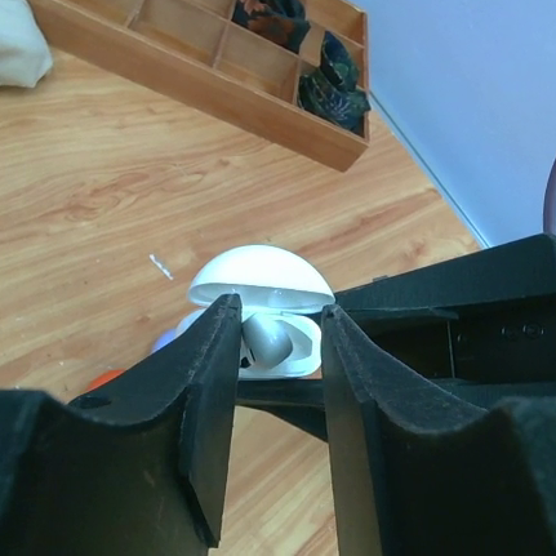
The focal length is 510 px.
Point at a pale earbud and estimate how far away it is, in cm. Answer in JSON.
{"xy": [268, 342], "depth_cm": 15.5}
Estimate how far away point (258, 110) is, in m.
0.498
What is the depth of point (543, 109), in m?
0.602
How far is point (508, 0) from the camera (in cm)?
58.9
